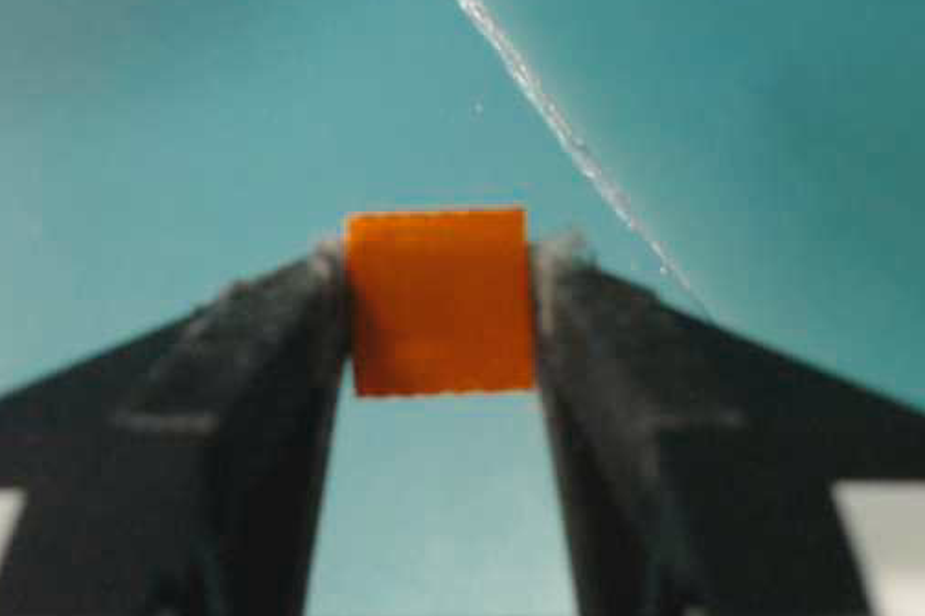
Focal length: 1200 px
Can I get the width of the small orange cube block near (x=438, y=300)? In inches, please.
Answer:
0.9
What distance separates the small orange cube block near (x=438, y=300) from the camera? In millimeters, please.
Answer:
153
